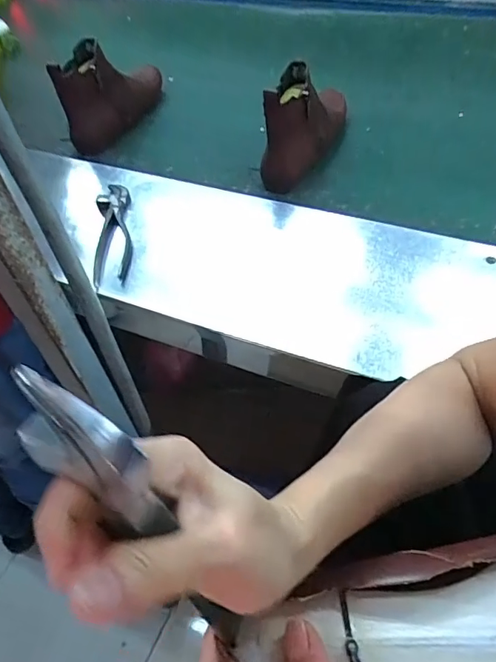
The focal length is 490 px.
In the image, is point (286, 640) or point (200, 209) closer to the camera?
point (286, 640)

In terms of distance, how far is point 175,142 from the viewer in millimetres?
894

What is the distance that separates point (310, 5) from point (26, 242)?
1.058m

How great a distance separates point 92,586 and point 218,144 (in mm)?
827

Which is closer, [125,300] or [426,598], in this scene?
[426,598]

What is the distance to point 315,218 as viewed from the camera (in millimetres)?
660

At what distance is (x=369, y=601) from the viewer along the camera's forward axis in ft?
0.842

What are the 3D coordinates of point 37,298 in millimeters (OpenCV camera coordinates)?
(-153, -24, 356)

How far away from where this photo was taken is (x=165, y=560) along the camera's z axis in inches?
6.71

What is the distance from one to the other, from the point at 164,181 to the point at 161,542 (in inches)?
24.10

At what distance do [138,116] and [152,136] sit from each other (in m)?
0.045

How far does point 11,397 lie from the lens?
0.731 m

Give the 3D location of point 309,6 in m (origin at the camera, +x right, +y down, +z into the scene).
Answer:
(0.138, -0.726, 1.100)

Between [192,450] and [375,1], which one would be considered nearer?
[192,450]

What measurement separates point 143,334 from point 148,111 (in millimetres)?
523

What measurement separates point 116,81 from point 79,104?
0.253 ft

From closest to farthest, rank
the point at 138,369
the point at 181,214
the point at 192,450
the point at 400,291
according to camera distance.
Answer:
the point at 192,450 → the point at 400,291 → the point at 138,369 → the point at 181,214

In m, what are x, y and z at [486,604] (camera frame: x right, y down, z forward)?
(0.119, 0.137, 0.247)

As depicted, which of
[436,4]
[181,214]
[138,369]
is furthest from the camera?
[436,4]

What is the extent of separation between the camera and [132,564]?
165 mm

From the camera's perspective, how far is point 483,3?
3.423ft

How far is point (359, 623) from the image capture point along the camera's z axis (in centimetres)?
25.0

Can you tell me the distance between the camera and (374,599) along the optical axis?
10.12 inches
